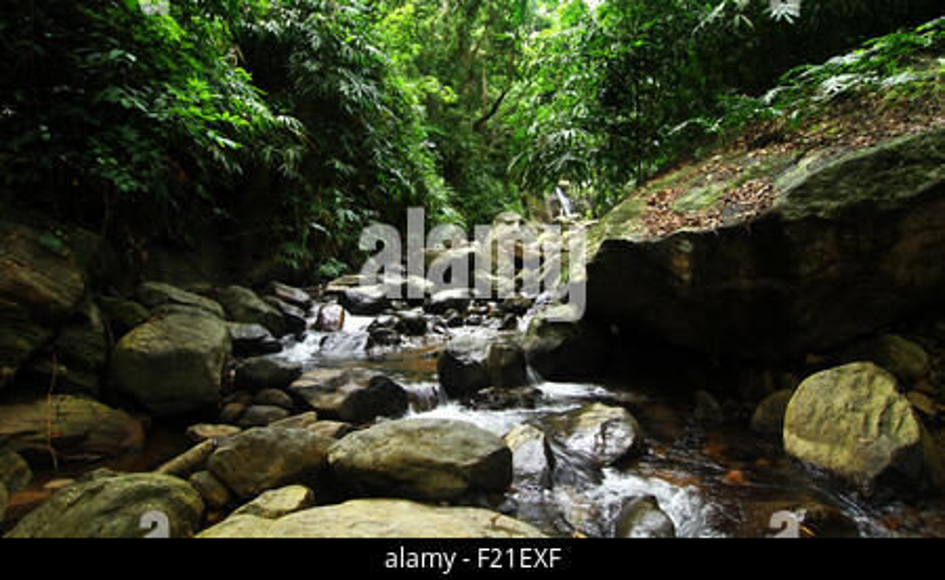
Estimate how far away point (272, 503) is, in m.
1.76
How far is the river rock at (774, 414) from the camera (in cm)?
268.8
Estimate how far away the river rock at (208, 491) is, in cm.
194.6
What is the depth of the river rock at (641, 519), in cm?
177.2
